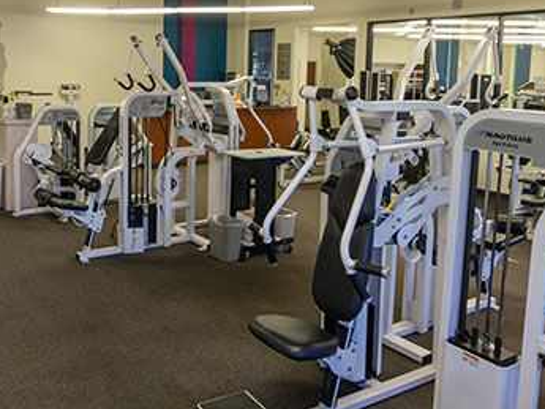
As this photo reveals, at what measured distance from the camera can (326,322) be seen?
3387 mm

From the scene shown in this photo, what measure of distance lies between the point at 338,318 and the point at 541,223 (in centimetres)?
98

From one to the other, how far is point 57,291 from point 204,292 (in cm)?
114

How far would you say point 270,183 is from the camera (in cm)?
609

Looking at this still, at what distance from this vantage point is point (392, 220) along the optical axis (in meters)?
3.37

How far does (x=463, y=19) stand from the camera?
9.69 m

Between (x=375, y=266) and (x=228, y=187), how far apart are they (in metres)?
3.37

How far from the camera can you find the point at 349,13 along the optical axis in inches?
440

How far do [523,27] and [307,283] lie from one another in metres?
5.44

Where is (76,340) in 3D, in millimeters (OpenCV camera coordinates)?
(-1237, 859, 4136)

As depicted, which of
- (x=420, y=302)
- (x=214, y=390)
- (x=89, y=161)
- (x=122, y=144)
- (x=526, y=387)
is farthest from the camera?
(x=89, y=161)

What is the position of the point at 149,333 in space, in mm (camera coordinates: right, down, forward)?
(-801, 842, 4304)

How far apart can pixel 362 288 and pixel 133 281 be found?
8.81 ft

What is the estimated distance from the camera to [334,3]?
452 inches

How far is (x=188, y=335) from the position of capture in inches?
170

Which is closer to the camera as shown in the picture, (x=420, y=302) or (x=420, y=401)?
(x=420, y=401)

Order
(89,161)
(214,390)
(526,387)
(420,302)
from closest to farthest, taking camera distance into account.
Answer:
(526,387) < (214,390) < (420,302) < (89,161)

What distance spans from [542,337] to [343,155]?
193 centimetres

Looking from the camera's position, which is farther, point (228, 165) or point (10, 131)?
point (10, 131)

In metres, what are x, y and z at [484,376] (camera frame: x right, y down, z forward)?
(0.93, 0.76, 3.11)

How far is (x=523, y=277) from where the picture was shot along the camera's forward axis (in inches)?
232

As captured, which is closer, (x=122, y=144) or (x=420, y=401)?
(x=420, y=401)

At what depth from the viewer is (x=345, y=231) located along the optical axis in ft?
10.1
